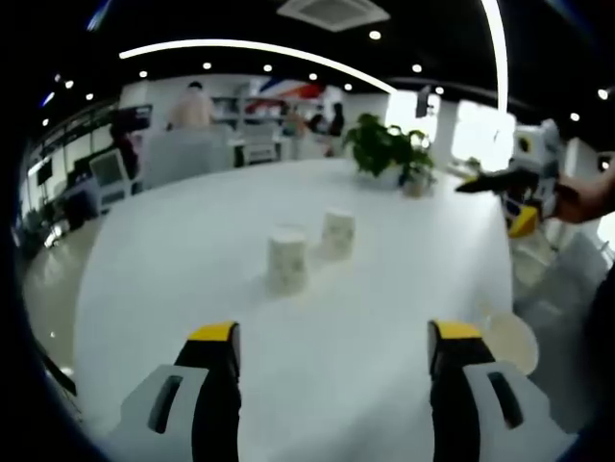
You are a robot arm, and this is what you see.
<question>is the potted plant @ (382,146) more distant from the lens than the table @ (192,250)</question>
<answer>Yes.</answer>
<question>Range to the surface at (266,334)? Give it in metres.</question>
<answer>0.222</answer>
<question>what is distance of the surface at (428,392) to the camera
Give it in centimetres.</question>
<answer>16.0</answer>
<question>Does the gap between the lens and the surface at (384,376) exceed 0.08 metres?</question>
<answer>Yes.</answer>
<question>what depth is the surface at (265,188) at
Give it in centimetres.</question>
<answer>69.6</answer>
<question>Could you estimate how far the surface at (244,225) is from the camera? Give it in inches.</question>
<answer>17.6</answer>
